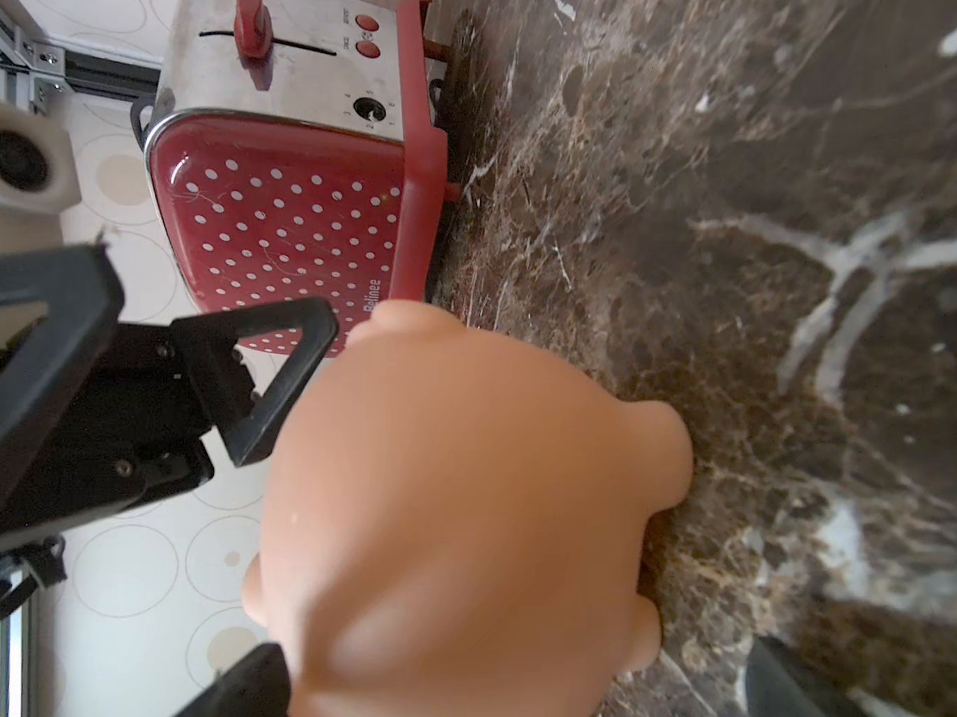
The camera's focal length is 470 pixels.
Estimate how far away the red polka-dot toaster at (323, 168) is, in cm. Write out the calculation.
Real span ≈ 18.2 cm
Endpoints: (147, 168), (445, 168)
Span in pixels = 445 - 147 = 298 px
Depth = focal length × real span / span in pixels = 470 × 18.2 / 298 = 28.7 cm
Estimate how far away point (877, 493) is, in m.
0.080
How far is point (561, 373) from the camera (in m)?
0.110
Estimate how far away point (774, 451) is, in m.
0.099
